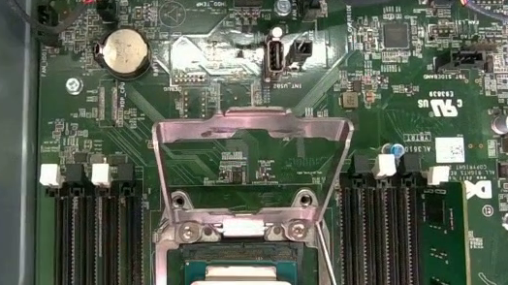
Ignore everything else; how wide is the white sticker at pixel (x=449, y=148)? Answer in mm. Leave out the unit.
13
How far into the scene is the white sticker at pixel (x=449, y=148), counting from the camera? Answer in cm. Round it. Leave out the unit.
17
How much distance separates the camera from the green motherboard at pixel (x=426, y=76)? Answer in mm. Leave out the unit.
174
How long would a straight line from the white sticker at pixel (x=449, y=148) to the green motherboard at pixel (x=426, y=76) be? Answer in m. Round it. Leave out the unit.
0.03
